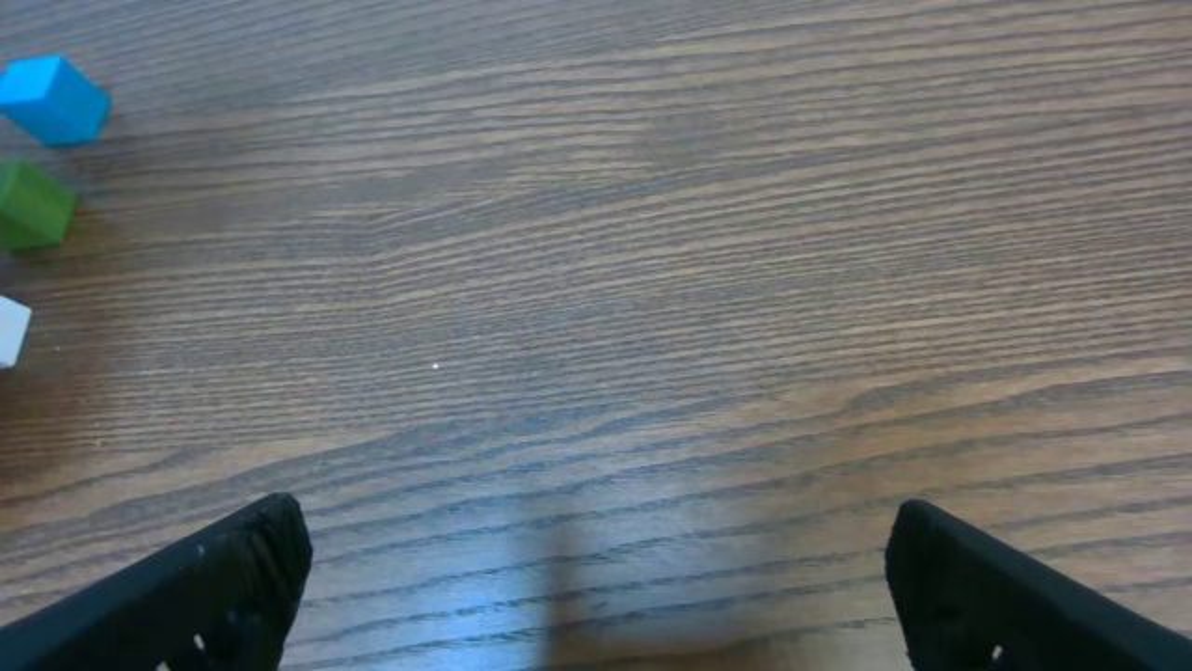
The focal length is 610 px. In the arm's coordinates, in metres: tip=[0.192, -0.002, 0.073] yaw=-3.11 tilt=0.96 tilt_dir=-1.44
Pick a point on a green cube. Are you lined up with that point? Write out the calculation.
Green cube: pixel (30, 202)
Where the gripper would land if it went straight down: (635, 579)
Error right in the picture ~ -0.248 m
Error up in the picture ~ 0.141 m
Picture right, in the arm's axes = (cos(yaw), sin(yaw)) = (cos(-3.11), sin(-3.11)) = (-1.000, -0.032)
Picture up, in the arm's axes = (-sin(yaw), cos(yaw)) = (0.032, -1.000)
Move = error right * picture right + error up * picture up = -0.248 * (-1.000, -0.032) + 0.141 * (0.032, -1.000) = (0.253, -0.133) m
Goal = tip + move = (0.192, -0.002) + (0.253, -0.133) = (0.445, -0.135) m
Distance to move = sqrt(0.253**2 + (-0.133)**2) = 0.286 m
Lined up (within 0.02 m)? 0.286 >= 0.02, so no
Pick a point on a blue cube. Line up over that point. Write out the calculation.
Blue cube: pixel (54, 99)
Where the gripper would land if it went straight down: (635, 579)
Error right in the picture ~ -0.260 m
Error up in the picture ~ 0.197 m
Picture right, in the arm's axes = (cos(yaw), sin(yaw)) = (cos(-3.11), sin(-3.11)) = (-1.000, -0.032)
Picture up, in the arm's axes = (-sin(yaw), cos(yaw)) = (0.032, -1.000)
Move = error right * picture right + error up * picture up = -0.260 * (-1.000, -0.032) + 0.197 * (0.032, -1.000) = (0.266, -0.189) m
Goal = tip + move = (0.192, -0.002) + (0.266, -0.189) = (0.458, -0.191) m
Distance to move = sqrt(0.266**2 + (-0.189)**2) = 0.326 m
Lined up already (within 0.02 m)? 0.326 >= 0.02, so no
